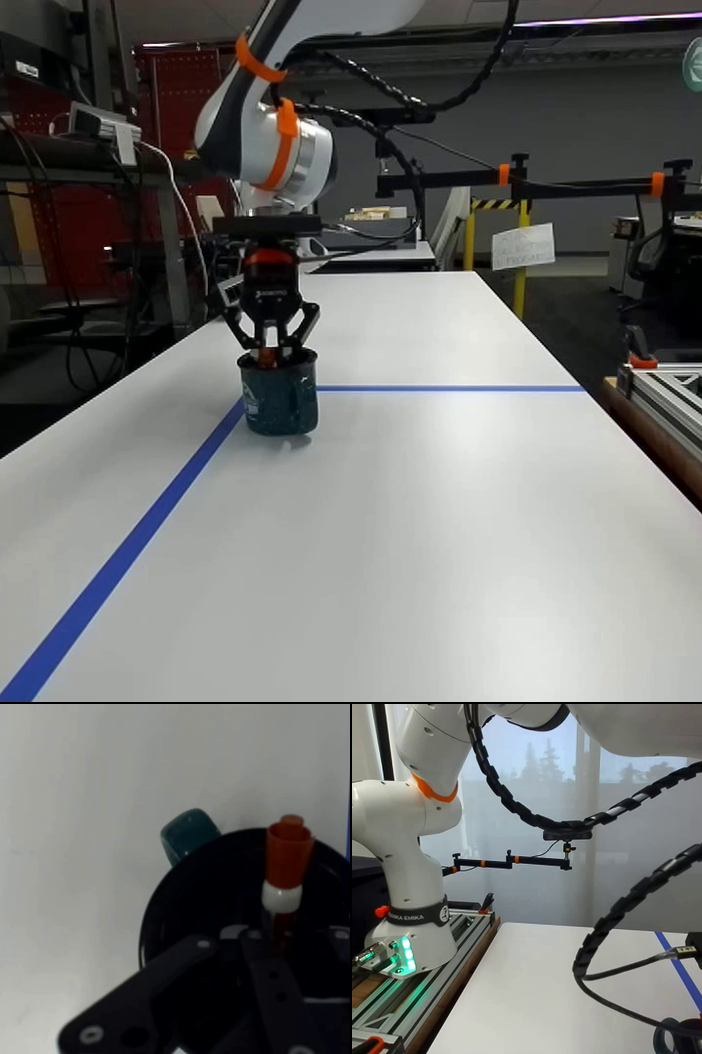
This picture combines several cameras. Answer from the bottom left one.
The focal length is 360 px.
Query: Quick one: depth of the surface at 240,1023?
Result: 3.5 in.
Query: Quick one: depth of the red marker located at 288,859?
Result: 5.0 in.
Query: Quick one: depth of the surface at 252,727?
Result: 10.8 in.
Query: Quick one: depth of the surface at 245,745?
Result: 10.6 in.
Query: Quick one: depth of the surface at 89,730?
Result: 11.3 in.
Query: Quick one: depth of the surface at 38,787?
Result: 10.9 in.
